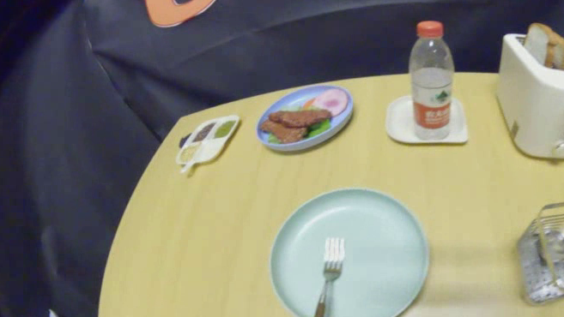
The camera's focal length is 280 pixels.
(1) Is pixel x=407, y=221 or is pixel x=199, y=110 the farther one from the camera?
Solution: pixel x=199, y=110
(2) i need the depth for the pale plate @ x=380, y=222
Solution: 0.331 meters
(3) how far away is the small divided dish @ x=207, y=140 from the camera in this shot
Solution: 0.667 meters
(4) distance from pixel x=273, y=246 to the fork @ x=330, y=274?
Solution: 0.087 meters
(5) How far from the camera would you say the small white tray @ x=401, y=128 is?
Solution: 0.455 meters
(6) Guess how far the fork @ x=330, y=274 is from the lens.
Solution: 0.307 meters
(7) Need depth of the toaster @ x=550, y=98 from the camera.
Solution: 0.221 meters
